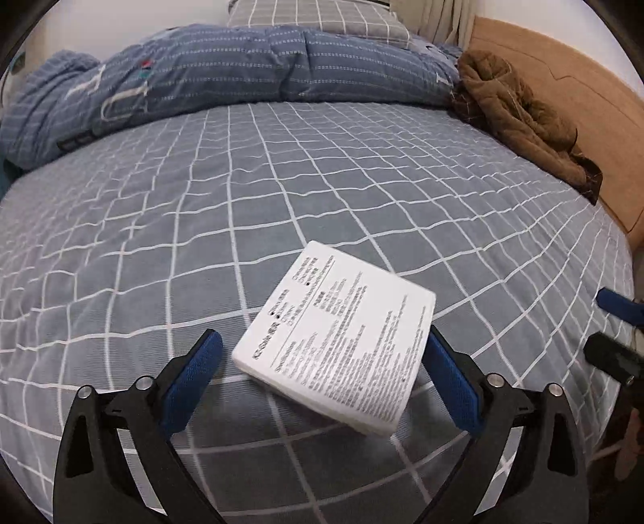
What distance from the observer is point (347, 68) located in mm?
484

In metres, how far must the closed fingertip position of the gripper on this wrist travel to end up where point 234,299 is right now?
0.054

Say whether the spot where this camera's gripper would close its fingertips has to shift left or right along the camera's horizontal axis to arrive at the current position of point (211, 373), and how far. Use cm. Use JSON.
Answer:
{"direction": "left", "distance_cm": 5.0}

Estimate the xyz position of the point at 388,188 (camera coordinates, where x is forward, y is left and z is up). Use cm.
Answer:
(24.2, -7.2, 7.9)

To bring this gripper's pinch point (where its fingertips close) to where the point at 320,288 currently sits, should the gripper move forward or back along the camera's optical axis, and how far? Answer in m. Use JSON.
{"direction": "back", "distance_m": 0.024}

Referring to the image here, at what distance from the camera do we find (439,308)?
150 millimetres

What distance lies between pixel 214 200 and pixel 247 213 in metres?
0.042

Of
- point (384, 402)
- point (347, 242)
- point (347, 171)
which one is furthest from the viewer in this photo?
point (347, 171)

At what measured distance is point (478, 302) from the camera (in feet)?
0.506

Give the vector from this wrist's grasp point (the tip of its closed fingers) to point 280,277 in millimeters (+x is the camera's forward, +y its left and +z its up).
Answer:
(25, 25, 27)

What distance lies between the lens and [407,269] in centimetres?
16.9

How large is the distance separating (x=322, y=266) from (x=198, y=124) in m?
0.463

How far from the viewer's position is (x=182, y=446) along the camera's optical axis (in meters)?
0.085

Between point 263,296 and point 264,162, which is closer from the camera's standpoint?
point 263,296

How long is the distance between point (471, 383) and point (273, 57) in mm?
642

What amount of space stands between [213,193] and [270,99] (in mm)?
452

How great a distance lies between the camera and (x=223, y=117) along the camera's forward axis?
1.364 feet

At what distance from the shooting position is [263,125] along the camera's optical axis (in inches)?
14.96

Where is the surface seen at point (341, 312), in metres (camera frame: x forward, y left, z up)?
(0.100, -0.009, -0.019)

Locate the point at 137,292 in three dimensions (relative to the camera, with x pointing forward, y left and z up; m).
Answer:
(0.136, 0.125, -0.019)

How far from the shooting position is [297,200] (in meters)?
0.212

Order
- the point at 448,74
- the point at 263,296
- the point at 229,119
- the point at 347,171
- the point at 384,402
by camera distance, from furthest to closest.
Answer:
the point at 448,74
the point at 229,119
the point at 347,171
the point at 263,296
the point at 384,402

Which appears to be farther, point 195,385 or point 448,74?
point 448,74

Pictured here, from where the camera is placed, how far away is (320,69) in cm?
47.1

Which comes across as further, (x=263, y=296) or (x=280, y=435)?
(x=263, y=296)

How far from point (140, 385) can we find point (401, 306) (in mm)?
110
